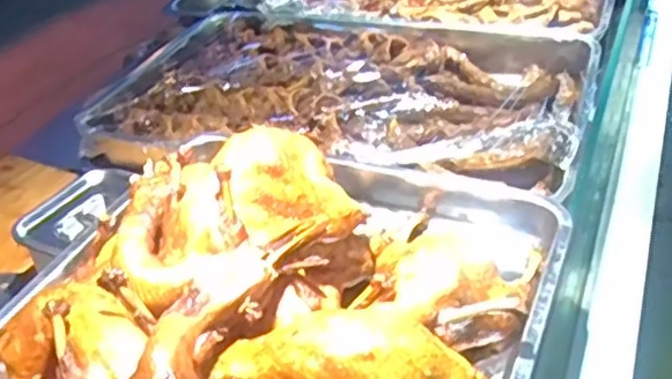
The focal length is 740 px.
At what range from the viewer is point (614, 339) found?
73.9cm

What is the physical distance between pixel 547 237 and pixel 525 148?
0.510 feet

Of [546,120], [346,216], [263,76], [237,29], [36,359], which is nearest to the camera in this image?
[36,359]

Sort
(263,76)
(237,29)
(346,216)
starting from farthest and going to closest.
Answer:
(237,29), (263,76), (346,216)

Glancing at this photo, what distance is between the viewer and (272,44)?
1119 mm

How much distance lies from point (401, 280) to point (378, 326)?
0.10 metres

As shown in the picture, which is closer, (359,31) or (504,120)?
(504,120)

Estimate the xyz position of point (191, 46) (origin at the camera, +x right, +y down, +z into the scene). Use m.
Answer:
(-0.221, -0.218, 1.129)

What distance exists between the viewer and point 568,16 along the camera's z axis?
46.46 inches

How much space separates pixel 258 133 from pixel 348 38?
538mm

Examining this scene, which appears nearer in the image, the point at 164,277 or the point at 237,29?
the point at 164,277

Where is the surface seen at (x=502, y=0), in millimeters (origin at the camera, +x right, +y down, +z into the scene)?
(295, -335, 1312)

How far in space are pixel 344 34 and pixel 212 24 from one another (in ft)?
0.76

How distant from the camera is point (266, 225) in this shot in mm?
537

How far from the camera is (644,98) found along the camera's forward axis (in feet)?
3.54

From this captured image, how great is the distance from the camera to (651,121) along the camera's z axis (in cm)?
105.7

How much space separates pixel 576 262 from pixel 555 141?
134 mm

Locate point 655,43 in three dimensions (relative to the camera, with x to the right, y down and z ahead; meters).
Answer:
(0.544, -0.249, 1.262)

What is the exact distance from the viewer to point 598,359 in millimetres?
723

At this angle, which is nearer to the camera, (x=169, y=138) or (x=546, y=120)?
(x=546, y=120)

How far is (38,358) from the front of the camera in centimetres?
45.8

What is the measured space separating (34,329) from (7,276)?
1.265ft

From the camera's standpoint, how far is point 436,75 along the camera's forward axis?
39.96 inches
